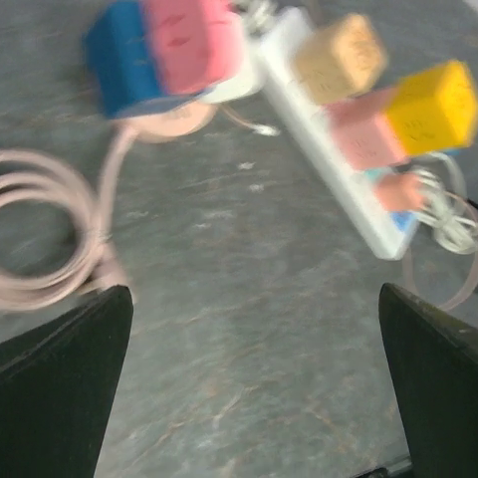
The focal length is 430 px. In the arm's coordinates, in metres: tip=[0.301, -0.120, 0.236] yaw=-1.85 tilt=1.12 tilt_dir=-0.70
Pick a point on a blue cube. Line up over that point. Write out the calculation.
Blue cube: pixel (120, 64)
Spot straight below the gripper: (70, 286)
Error right in the image ≈ 0.002 m
Error up in the image ≈ 0.136 m
Image right, in the arm's axes = (cos(yaw), sin(yaw)) = (cos(-1.85), sin(-1.85)) = (-0.276, -0.961)
Image up, in the arm's axes = (-sin(yaw), cos(yaw)) = (0.961, -0.276)
Move = error right × image right + error up × image up = 0.002 × (-0.276, -0.961) + 0.136 × (0.961, -0.276) = (0.130, -0.039) m
Goal = tip + move = (0.301, -0.120) + (0.130, -0.039) = (0.431, -0.159) m
Distance to move = √(0.130² + (-0.039)²) = 0.136 m
Already lined up (within 0.02 m)? 0.136 ≥ 0.02, so no
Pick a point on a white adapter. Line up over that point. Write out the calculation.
White adapter: pixel (384, 231)
Spot straight below the gripper: (70, 286)
Error right in the image ≈ 0.346 m
Error up in the image ≈ 0.059 m
Image right, in the arm's axes = (cos(yaw), sin(yaw)) = (cos(-1.85), sin(-1.85)) = (-0.276, -0.961)
Image up, in the arm's axes = (-sin(yaw), cos(yaw)) = (0.961, -0.276)
Move = error right × image right + error up × image up = 0.346 × (-0.276, -0.961) + 0.059 × (0.961, -0.276) = (-0.039, -0.349) m
Goal = tip + move = (0.301, -0.120) + (-0.039, -0.349) = (0.262, -0.469) m
Distance to move = √((-0.039)² + (-0.349)²) = 0.351 m
Already lined up (within 0.02 m)? 0.351 ≥ 0.02, so no
